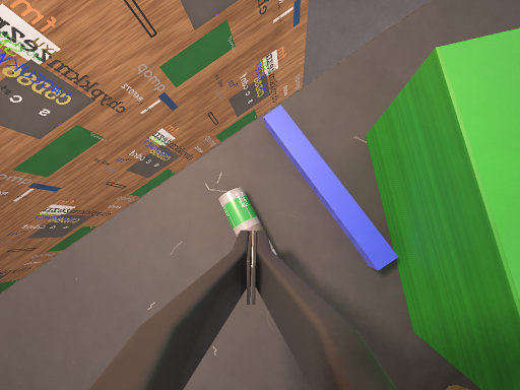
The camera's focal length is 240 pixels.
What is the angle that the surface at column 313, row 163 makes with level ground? 0°
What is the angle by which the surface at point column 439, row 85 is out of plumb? 0°
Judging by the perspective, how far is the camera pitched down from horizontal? 79°
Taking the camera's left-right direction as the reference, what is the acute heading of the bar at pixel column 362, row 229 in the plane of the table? 56°
